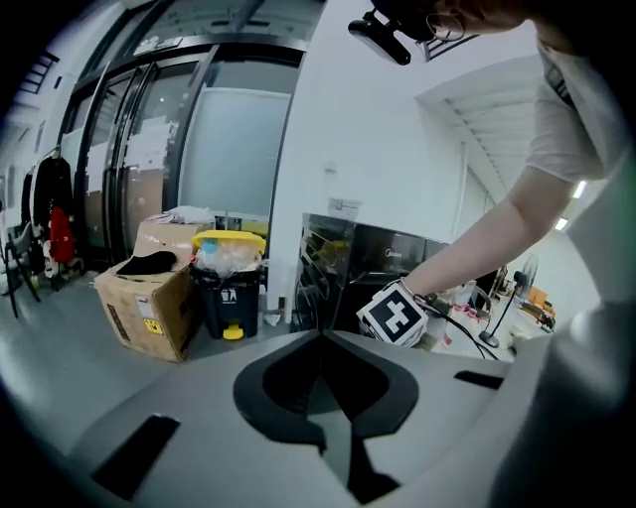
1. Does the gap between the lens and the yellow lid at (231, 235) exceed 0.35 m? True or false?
True
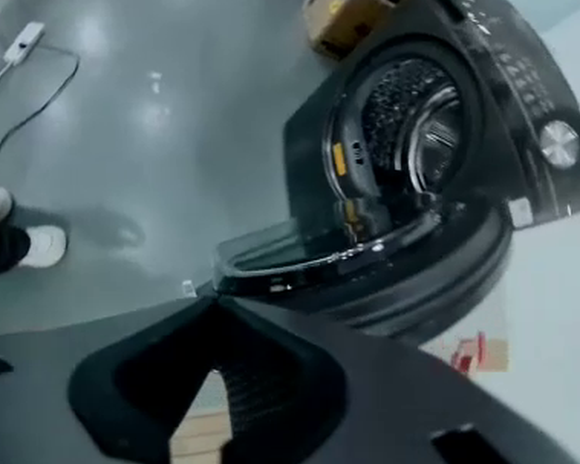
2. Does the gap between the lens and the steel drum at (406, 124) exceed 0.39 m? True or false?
True
